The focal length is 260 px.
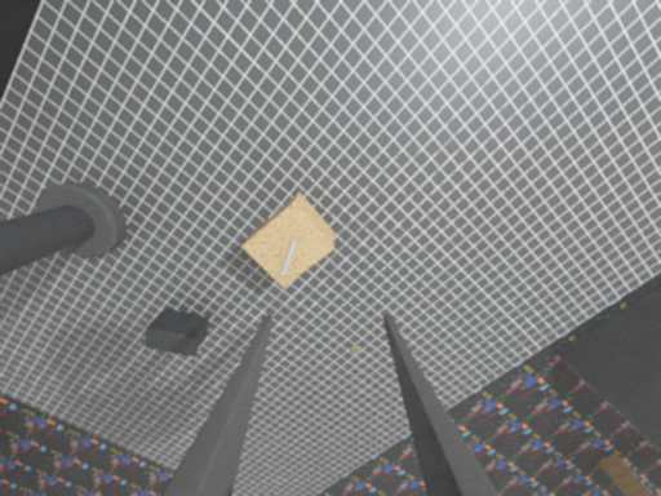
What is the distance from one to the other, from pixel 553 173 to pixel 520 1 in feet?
0.585

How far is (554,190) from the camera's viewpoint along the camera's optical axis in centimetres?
31.4

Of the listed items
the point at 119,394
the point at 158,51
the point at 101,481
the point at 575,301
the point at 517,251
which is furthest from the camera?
the point at 101,481

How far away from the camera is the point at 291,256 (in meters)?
0.274

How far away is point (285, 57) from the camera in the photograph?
262 millimetres

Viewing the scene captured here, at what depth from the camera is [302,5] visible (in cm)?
24.7

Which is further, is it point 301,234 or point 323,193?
point 323,193

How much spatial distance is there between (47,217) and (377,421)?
0.546 meters

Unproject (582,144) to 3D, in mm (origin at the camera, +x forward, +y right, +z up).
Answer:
(295, 287, 118)

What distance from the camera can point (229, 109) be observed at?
27.9cm

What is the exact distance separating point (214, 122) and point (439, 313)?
382 millimetres

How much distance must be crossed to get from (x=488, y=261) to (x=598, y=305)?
0.191m

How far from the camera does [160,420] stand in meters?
0.461

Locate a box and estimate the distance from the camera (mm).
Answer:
(282, 237), 269 mm

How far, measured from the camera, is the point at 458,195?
0.316 metres

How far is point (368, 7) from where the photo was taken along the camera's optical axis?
9.75 inches

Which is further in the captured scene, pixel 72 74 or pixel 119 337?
pixel 119 337

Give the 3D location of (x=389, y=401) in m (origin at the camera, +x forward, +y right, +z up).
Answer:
(0.448, 0.101, -0.264)
